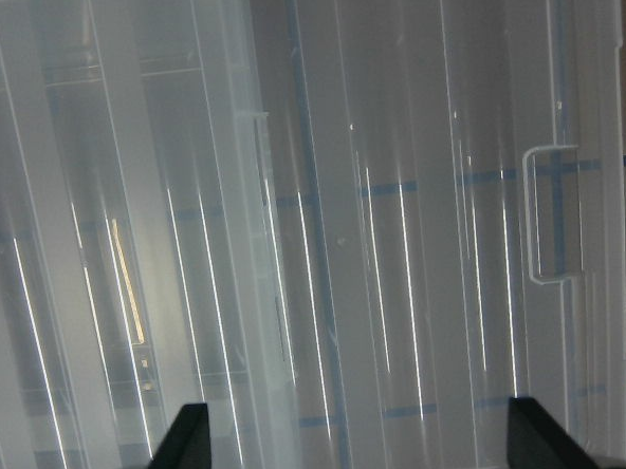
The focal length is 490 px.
So how far away from us is point (68, 226) in this picture? Tell me briefly. Answer: Roughly 32.7 centimetres from the viewpoint.
Give me the depth of point (613, 231). Tell me briefly. Answer: It's roughly 30.3 centimetres from the lens.
Depth of point (177, 308) from the viewer? Tell me briefly. Answer: Close to 33.6 centimetres.
